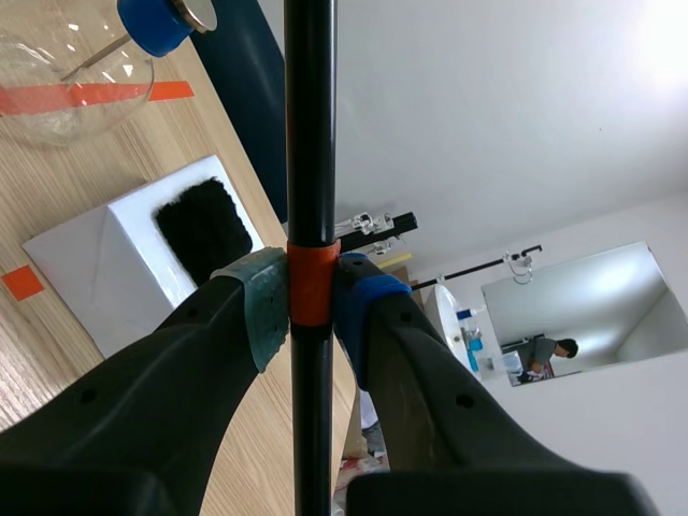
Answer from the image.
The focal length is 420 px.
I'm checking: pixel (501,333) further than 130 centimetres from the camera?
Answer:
yep
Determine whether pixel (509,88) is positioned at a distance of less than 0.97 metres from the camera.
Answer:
nope
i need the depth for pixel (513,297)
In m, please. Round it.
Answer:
about 2.47 metres
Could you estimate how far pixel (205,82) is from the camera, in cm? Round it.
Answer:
about 56 centimetres
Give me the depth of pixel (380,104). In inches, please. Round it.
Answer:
about 60 inches
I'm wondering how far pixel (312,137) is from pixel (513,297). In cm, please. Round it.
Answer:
about 257 centimetres
